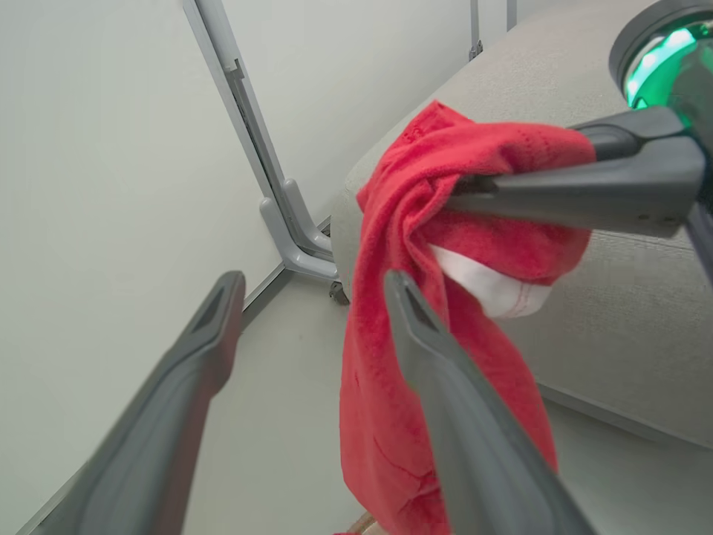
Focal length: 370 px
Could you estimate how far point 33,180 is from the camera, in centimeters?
The camera is 43.2 centimeters from point 33,180.
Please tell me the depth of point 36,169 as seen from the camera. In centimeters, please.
That's 43.2 centimeters.
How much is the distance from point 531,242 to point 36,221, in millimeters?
Roughly 587 millimeters in a straight line.
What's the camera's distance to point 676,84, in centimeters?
Depth: 12.9 centimeters.
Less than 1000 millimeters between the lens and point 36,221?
Yes.
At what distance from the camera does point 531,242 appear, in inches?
It's about 5.2 inches away.
